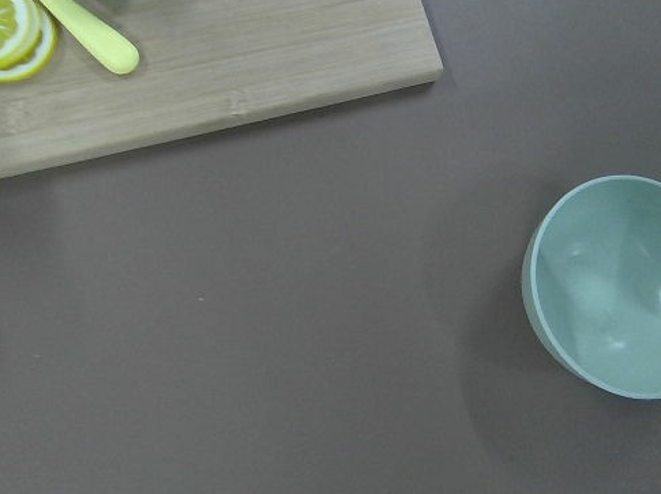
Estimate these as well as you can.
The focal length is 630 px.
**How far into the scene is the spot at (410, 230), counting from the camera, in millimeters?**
423

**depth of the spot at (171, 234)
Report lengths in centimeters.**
39.8

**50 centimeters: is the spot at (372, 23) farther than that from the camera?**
No

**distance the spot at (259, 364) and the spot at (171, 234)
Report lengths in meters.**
0.098

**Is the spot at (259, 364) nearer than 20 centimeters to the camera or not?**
No

